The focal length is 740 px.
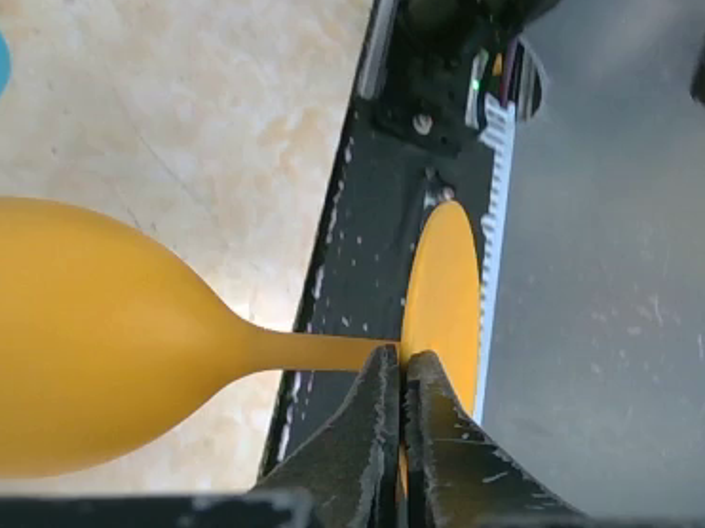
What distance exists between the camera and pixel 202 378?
0.185 m

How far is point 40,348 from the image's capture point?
174 mm

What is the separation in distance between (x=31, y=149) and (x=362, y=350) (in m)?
0.297

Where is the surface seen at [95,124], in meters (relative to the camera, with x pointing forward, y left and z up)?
(0.422, 0.142, 0.077)

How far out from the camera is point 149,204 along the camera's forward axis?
0.421m

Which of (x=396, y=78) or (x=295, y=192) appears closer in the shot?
(x=295, y=192)

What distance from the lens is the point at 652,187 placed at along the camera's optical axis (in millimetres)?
617

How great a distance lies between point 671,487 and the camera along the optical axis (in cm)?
52.1

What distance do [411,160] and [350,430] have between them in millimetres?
420

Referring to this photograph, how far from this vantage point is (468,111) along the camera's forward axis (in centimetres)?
54.6

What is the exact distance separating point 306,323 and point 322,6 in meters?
0.229

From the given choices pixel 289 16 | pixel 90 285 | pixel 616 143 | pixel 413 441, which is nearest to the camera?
pixel 413 441

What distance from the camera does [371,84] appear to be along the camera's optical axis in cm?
51.7

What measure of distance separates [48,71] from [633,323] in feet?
1.422

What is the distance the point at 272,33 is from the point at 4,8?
0.158m

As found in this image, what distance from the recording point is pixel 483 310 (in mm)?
504

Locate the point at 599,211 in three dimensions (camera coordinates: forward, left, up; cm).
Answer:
(57.8, -19.6, 4.1)

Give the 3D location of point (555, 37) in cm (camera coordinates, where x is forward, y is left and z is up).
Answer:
(62.2, -17.3, 19.3)

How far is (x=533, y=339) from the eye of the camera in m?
0.508

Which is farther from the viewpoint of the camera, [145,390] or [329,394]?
[329,394]

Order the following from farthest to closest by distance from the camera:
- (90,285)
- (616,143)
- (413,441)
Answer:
(616,143)
(90,285)
(413,441)

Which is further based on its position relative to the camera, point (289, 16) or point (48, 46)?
point (289, 16)

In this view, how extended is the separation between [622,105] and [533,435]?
0.316m
